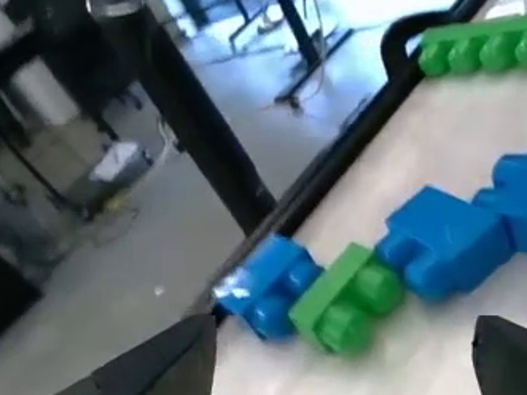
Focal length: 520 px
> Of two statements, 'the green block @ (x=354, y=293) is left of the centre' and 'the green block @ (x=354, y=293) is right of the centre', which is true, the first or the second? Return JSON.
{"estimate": "the second"}
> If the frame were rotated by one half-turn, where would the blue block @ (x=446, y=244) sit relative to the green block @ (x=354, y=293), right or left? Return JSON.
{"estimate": "left"}
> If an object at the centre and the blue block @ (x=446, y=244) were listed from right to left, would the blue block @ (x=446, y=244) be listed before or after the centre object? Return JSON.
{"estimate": "before"}
